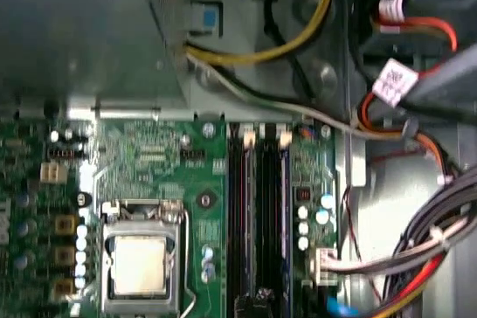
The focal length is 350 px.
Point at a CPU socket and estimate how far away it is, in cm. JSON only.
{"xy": [140, 279], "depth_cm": 20.2}
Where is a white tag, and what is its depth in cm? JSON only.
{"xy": [396, 79], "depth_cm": 14.5}
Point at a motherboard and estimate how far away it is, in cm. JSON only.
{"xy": [108, 236], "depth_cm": 20.3}
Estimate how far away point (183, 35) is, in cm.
19.5
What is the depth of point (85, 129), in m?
0.213
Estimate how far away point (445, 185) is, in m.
0.168
